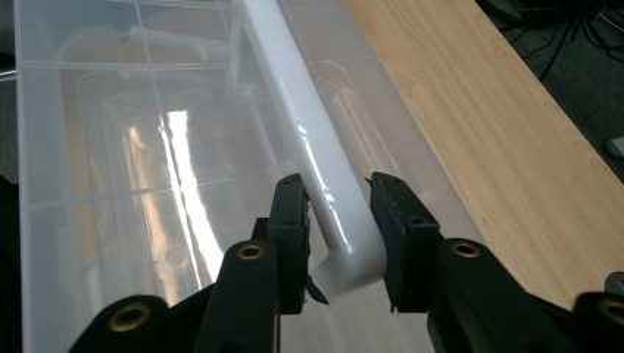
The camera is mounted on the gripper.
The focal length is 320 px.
[request] what depth is the white handle at <309, 140> at
Report lengths in mm. Use a full sentence.
[reply] The white handle at <309, 140> lies at roughly 98 millimetres from the camera.
[request] Find the distance between the spot at pixel <561, 166> and the camera. Report lengths in mm. Use a full sentence.
[reply] From the viewpoint of this photo, the spot at pixel <561, 166> is 381 millimetres away.
[request] how far away is the spot at pixel <520, 94> from the camera in this shot
Report lengths in mm. Use a full sentence.
[reply] The spot at pixel <520, 94> has a depth from the camera of 421 millimetres.
[request] ok so the spot at pixel <512, 61> and the spot at pixel <449, 234>, which one is further away from the camera in this shot
Use a full sentence.
[reply] Measured from the camera, the farther of the spot at pixel <512, 61> and the spot at pixel <449, 234> is the spot at pixel <512, 61>.
[request] Find the depth of the spot at pixel <585, 111>. Report lengths in mm. Use a full sentence.
[reply] The spot at pixel <585, 111> lies at roughly 1230 millimetres from the camera.
[request] What distance is the spot at pixel <618, 136> from the camera at (mm)? Use a full sentence.
[reply] The spot at pixel <618, 136> lies at roughly 1190 millimetres from the camera.
[request] Between the white handle at <309, 140> and the spot at pixel <449, 234>, what's the distance (mm)? Use a full sentence.
[reply] distance from the white handle at <309, 140> to the spot at pixel <449, 234> is roughly 293 millimetres
[request] From the spot at pixel <585, 111>, how far is the spot at pixel <470, 81> (mm)? Use a full sentence.
[reply] The estimated distance from the spot at pixel <470, 81> to the spot at pixel <585, 111> is 1178 millimetres.
